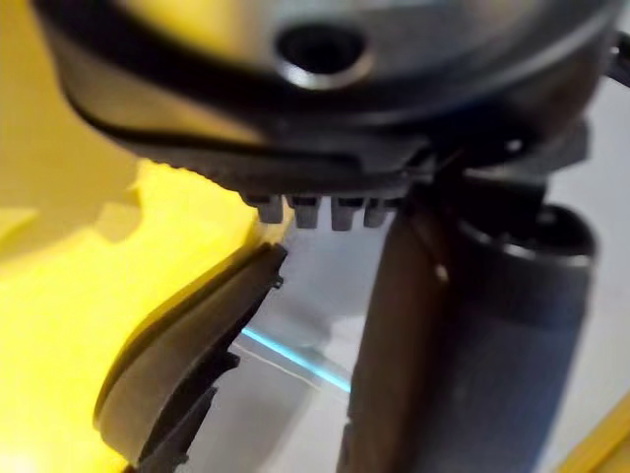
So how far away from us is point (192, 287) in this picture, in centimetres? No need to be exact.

25 centimetres

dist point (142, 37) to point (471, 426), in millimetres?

73 millimetres

